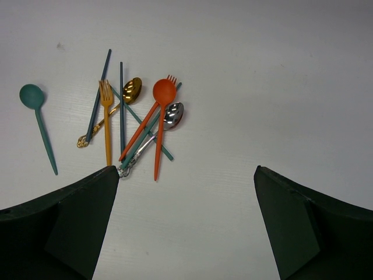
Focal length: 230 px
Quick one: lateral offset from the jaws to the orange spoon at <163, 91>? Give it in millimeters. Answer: 38 millimeters to the left, approximately.
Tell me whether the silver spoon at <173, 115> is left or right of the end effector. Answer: The answer is left.
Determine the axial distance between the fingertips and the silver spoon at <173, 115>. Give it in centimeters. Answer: That'd be 20.3 centimeters.
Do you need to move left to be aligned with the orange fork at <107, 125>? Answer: Yes.
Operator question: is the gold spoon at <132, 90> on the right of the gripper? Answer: No.
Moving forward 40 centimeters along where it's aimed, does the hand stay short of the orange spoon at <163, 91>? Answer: No.
